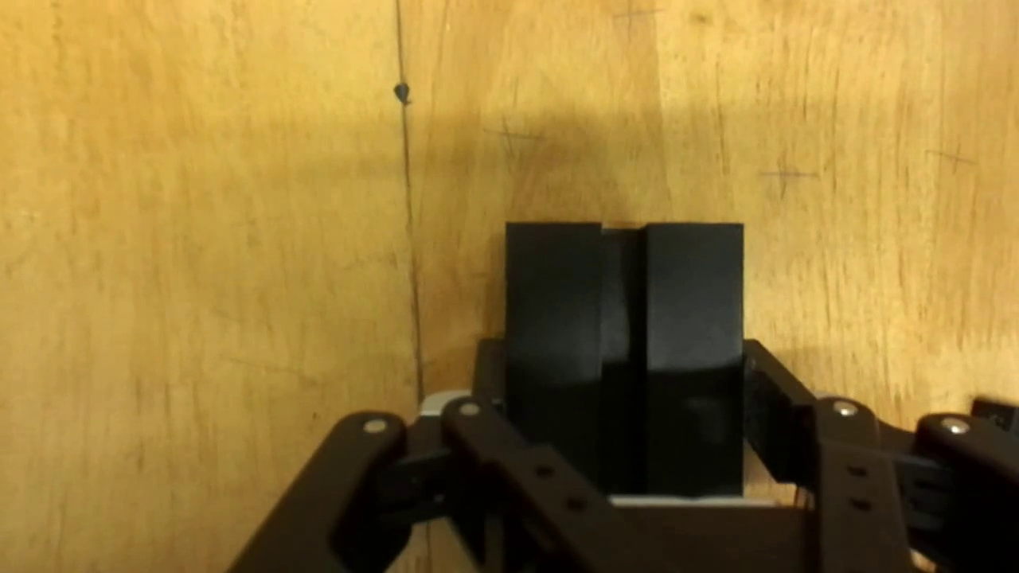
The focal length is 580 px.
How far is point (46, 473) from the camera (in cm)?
16.0
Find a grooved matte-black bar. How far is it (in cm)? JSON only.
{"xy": [695, 251], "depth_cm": 15.1}
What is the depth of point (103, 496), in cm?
16.1
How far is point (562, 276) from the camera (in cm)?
14.9
